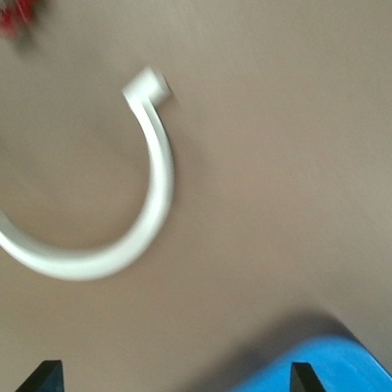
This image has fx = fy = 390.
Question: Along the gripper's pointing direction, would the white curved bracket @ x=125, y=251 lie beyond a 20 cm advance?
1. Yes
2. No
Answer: 2. No

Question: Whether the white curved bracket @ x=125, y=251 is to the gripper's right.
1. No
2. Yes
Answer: 1. No

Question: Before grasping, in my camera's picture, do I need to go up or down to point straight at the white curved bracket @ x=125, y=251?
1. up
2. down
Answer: 1. up

